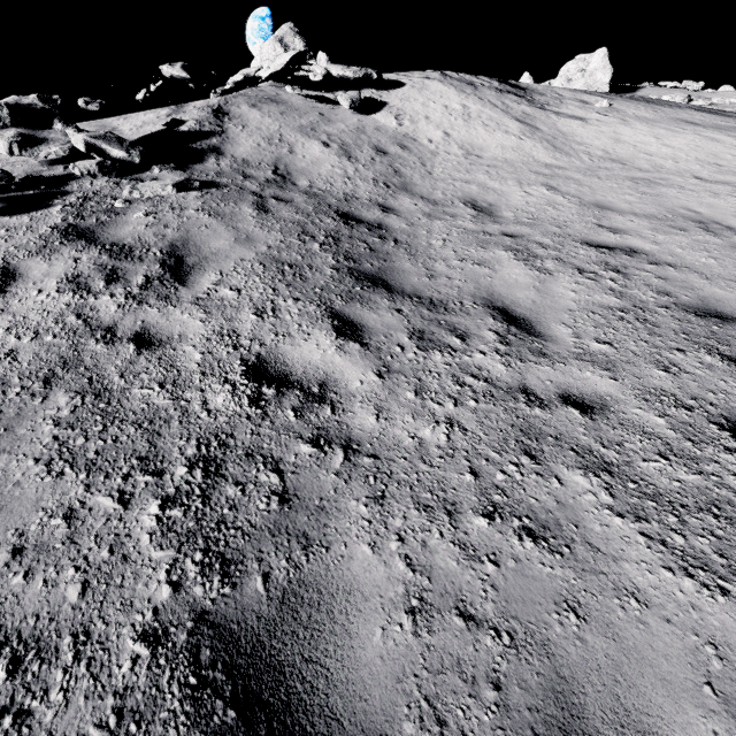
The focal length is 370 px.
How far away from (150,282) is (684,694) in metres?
5.49

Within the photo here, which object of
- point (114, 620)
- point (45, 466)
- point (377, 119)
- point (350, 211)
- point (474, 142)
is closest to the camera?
point (114, 620)

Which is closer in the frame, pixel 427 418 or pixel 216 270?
pixel 427 418

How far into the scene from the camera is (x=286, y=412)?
10.2ft

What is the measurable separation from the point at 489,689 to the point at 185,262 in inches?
199

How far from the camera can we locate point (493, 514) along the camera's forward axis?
242 centimetres

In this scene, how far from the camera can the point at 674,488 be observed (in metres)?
2.60

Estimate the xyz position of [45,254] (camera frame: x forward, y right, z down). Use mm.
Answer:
(4781, -4191, -1472)

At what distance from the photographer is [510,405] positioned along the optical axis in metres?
3.24

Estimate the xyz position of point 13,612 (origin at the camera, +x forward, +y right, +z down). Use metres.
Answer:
(1.86, -1.79, 1.23)

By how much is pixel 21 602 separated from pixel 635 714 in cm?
300

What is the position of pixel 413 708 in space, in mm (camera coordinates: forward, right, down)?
(1641, 203, 1520)

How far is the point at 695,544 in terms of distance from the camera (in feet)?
7.45

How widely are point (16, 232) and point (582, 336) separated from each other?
7550 millimetres

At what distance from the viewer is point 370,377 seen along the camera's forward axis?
3.42 m

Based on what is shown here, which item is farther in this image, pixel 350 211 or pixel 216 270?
pixel 350 211

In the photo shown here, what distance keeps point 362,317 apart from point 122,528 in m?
2.85

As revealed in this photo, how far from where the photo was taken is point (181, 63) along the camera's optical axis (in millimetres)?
10531

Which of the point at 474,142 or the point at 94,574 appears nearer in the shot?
the point at 94,574

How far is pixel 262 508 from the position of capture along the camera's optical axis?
2.39 metres

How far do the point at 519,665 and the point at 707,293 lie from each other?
5398mm

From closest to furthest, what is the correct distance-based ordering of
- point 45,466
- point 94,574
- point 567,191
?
point 94,574, point 45,466, point 567,191

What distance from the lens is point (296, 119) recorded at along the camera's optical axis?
10.1m
